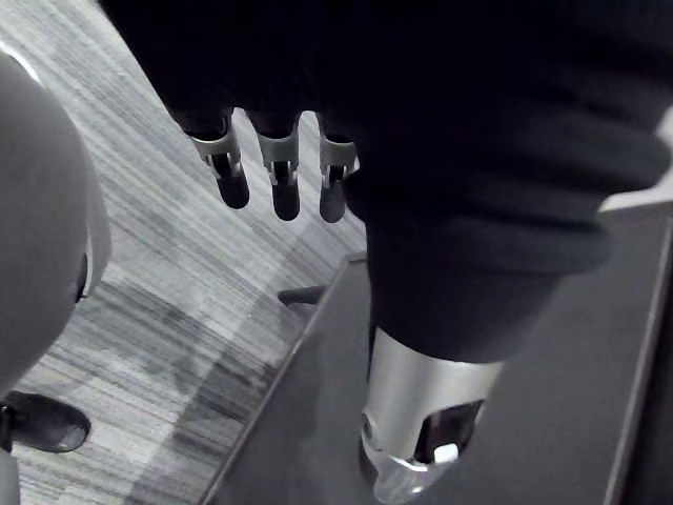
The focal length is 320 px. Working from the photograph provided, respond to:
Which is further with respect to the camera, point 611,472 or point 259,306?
point 259,306

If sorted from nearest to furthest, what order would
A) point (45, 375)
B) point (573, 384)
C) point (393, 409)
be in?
point (393, 409) < point (573, 384) < point (45, 375)

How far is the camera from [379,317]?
2.86 inches

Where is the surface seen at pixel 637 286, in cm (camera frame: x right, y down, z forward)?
(17.9, 1.5, 19.5)

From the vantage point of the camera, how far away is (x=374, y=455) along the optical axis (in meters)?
0.090

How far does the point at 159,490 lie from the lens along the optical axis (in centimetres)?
54.4

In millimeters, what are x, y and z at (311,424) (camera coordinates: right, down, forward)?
(-37, 175, 342)

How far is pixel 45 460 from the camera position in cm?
46.9

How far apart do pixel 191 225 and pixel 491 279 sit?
24.28 inches

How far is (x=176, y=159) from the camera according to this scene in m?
0.572

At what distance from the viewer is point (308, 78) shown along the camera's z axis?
0.197 feet

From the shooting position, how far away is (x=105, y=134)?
0.519 metres

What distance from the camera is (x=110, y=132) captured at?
1.713 feet

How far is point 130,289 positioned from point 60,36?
413 millimetres

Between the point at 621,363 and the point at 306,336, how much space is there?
0.378 metres

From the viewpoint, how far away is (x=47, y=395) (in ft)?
1.549

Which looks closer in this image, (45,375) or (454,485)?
(454,485)

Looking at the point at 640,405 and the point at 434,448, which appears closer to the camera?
the point at 434,448

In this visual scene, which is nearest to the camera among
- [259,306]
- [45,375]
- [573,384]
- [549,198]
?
[549,198]

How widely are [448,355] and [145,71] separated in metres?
0.092

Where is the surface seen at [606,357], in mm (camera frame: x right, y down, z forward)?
(151, 55, 185)

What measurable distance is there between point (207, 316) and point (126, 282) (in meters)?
0.141

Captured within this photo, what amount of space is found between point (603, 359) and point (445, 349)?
0.180 metres
